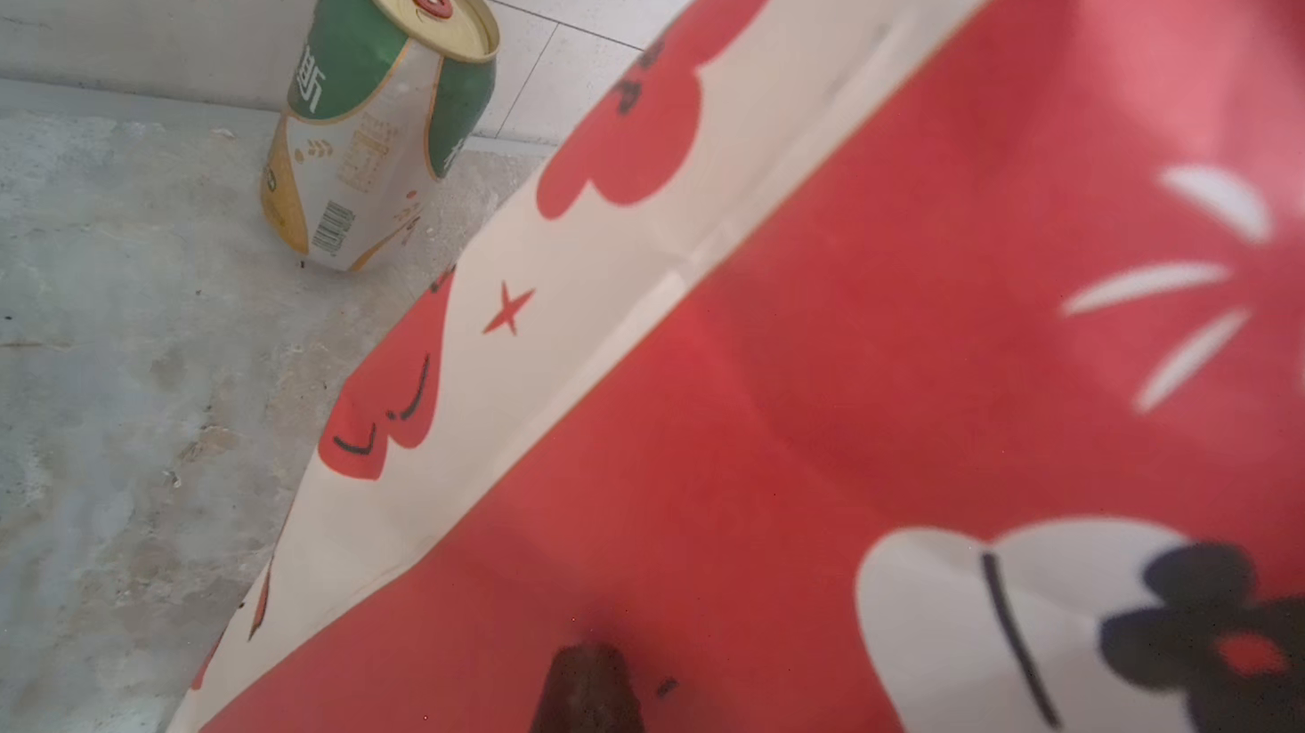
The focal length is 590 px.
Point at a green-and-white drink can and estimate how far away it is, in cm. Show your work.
Pixel: (374, 107)
Edges: (290, 80), (467, 136)
Span in the image = √((467 − 290)² + (136 − 80)²) = 186 px
Physical span ≈ 6.5 cm
Depth = focal length × physical span / span in the image = 590 × 6.5 / 186 = 20.6 cm
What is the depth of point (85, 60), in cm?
25.4
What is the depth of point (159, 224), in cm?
23.3
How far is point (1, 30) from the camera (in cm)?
23.2
